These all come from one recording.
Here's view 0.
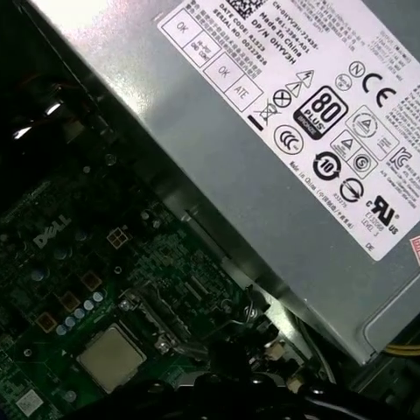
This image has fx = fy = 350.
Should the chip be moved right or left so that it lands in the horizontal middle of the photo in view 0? right
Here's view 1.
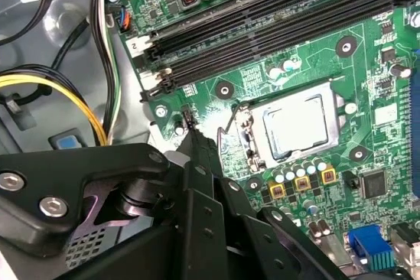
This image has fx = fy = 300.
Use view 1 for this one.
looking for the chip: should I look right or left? right
